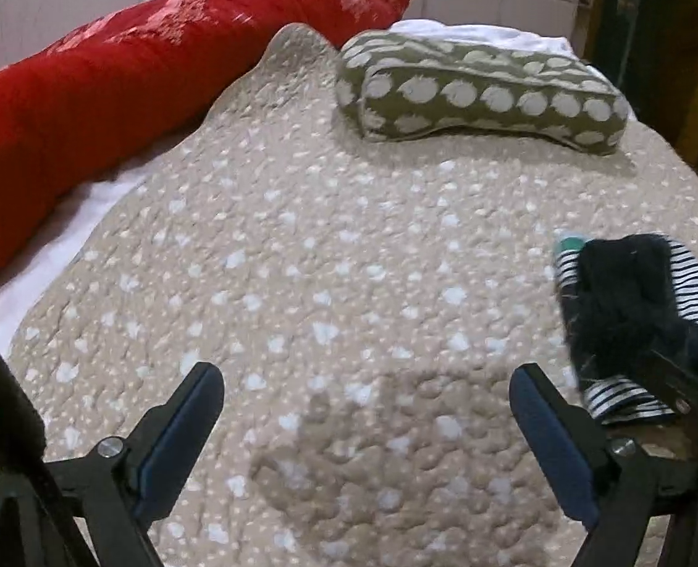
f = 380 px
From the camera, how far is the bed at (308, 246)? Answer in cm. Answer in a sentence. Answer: The bed at (308, 246) sits about 30 cm away.
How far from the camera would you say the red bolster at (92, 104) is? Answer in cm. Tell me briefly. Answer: About 32 cm.
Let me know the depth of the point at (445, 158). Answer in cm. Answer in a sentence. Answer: Its depth is about 40 cm.
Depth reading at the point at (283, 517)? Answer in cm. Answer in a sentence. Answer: I'd say 17 cm.
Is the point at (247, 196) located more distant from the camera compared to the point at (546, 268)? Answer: yes
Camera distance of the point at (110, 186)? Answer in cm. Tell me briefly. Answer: Close to 37 cm.
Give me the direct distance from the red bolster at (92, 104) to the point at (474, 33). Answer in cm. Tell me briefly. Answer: Looks like 111 cm.
